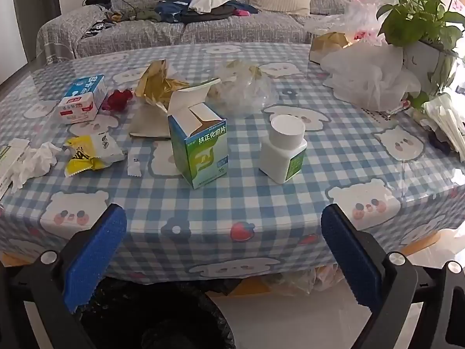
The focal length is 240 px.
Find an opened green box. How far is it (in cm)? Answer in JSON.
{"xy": [199, 143], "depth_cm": 22.7}
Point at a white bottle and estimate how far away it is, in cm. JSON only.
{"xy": [282, 147], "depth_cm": 24.1}
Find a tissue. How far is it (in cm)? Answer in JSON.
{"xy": [33, 163], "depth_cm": 25.3}
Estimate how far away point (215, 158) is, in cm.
25.2
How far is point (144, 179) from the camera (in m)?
0.27
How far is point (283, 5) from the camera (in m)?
1.41
